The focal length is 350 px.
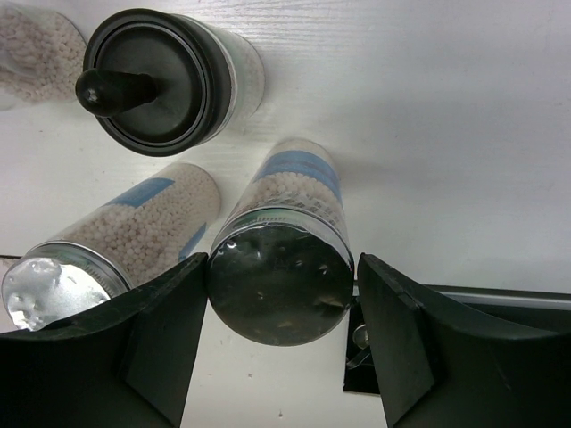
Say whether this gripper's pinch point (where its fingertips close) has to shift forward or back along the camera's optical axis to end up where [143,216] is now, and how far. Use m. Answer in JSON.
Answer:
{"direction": "forward", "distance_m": 0.042}

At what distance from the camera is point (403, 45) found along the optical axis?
0.225 meters

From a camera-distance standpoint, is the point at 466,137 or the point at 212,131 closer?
the point at 212,131

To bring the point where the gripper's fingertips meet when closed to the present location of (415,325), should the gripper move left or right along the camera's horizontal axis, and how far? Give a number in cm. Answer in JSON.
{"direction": "right", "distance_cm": 3.1}

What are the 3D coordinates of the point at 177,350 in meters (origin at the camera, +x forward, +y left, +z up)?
(0.107, 0.032, -0.043)

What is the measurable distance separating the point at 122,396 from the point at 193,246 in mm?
162

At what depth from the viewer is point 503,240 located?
10.47 inches

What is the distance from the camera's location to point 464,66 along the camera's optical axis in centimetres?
22.4

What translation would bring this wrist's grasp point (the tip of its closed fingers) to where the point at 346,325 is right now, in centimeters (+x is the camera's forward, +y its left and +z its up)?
(16.7, -5.8, -8.1)

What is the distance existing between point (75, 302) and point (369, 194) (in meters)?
0.201

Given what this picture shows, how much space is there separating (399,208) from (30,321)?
0.775 feet

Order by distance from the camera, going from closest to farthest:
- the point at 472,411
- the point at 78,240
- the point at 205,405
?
the point at 472,411 → the point at 78,240 → the point at 205,405

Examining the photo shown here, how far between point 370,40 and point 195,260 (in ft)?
0.602

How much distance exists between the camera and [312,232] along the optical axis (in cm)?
12.4

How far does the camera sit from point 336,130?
25.1 centimetres

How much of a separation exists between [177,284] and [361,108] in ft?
0.614

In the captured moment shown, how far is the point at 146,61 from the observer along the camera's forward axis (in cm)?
14.1

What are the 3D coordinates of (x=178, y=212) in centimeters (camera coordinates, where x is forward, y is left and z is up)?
(21.6, 6.4, 0.0)

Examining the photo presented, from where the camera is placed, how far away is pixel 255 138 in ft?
0.859

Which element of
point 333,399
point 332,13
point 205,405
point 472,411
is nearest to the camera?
point 472,411

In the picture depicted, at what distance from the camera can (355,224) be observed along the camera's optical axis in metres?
0.278

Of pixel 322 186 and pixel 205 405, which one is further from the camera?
pixel 205 405

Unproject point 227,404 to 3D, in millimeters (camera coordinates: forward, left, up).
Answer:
(378, 59, -208)

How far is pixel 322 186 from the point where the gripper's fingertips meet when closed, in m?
0.046

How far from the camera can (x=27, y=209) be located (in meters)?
0.315

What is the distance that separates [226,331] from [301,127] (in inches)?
8.11

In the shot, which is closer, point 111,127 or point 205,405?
point 111,127
